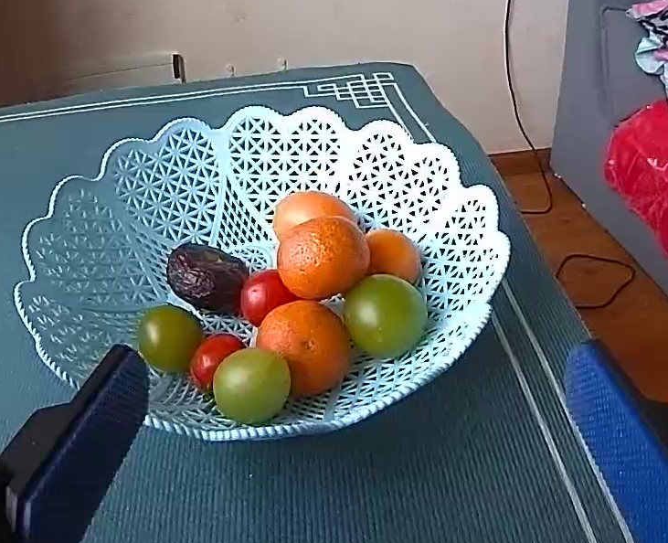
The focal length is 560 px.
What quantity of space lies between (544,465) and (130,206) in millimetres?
243

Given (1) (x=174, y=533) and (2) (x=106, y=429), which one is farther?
(1) (x=174, y=533)

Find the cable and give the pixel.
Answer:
(507, 27)

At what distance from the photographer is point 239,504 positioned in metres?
0.201

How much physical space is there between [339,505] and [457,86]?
5.022 ft

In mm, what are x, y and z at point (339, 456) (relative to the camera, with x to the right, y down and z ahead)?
(2, 75, 219)

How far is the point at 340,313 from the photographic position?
0.248 metres

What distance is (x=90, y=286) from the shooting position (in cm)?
25.4

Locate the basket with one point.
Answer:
[238, 217]

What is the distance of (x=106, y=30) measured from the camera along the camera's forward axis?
1.278 meters

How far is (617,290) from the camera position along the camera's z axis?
51.90 inches

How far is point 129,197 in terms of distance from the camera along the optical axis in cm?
29.4

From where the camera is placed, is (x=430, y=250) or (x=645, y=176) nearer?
(x=430, y=250)

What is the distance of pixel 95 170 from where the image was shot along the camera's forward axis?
15.62 inches

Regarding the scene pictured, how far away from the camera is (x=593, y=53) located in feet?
4.507

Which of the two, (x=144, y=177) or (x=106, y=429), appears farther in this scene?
(x=144, y=177)

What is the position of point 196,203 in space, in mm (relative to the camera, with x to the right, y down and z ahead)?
(-80, -38, 317)

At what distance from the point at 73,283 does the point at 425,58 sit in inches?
56.09

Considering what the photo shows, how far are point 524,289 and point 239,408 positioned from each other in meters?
0.169
